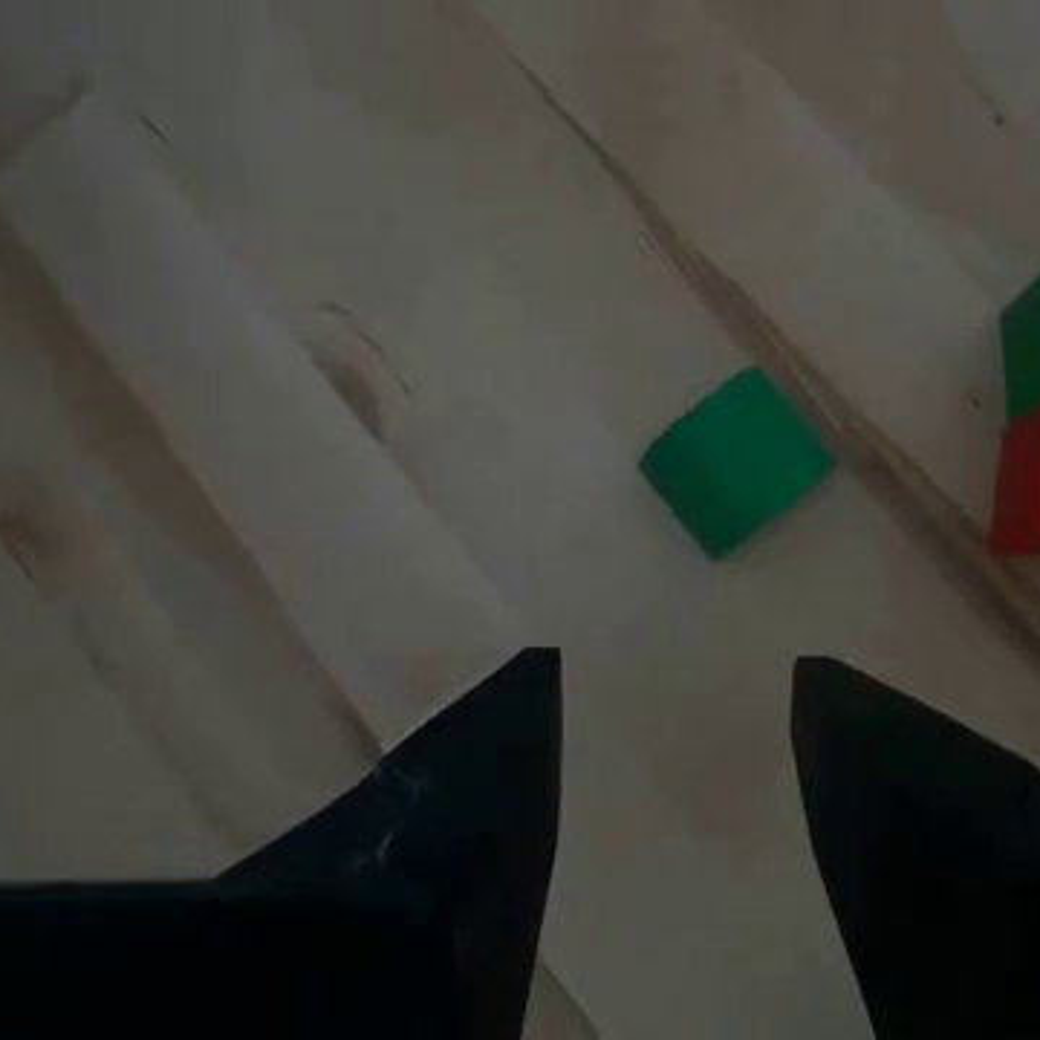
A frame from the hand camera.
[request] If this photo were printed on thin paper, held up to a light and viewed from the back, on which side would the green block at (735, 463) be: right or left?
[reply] Left
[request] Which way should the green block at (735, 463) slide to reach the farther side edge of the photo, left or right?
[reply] Left
